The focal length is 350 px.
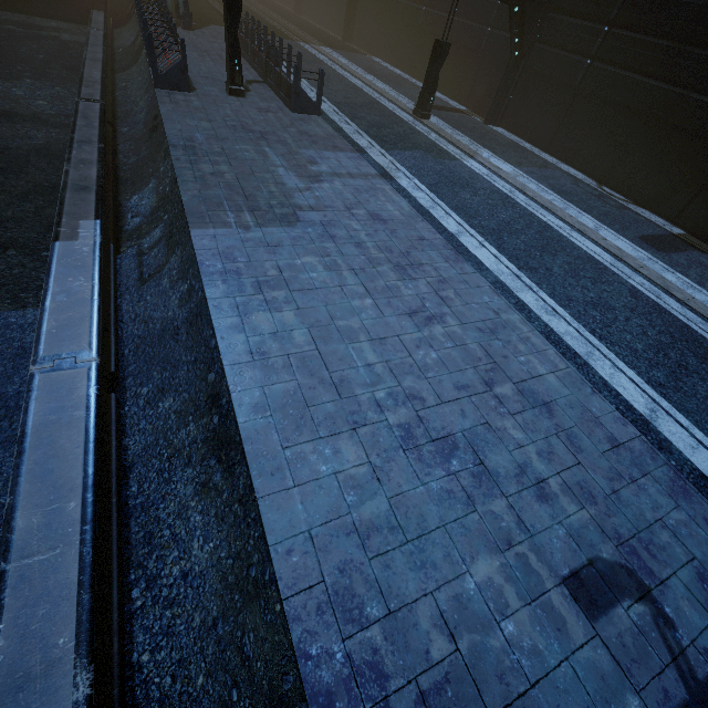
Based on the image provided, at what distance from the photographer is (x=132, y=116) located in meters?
11.0

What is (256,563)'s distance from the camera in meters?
3.16

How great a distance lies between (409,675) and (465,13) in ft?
81.3

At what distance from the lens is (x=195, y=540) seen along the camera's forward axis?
362 cm

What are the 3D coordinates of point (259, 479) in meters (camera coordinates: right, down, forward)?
(-0.91, 1.21, 3.40)

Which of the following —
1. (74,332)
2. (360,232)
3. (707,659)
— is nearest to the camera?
(707,659)

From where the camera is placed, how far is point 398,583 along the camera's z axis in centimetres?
304

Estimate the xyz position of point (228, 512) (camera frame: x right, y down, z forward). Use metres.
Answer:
(-1.27, 1.60, 3.57)

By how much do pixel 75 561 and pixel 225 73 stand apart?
16.5 m

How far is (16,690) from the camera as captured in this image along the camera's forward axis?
2.45 meters

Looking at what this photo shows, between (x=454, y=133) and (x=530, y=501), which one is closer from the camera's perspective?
(x=530, y=501)

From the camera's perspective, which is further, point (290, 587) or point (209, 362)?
point (209, 362)

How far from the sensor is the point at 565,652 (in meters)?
2.94

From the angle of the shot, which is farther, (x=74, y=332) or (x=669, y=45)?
(x=669, y=45)

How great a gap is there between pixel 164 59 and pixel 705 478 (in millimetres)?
16806

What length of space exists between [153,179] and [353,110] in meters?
8.88

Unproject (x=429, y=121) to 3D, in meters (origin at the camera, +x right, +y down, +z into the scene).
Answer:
(3.17, -9.73, 14.79)

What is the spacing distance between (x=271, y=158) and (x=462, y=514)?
8873 mm

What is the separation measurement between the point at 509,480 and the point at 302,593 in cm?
246

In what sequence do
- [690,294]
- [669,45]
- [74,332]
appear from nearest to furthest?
[74,332], [690,294], [669,45]

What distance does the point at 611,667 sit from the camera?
293cm

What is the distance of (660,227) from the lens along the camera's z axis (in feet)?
37.1

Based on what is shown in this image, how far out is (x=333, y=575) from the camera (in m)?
2.98
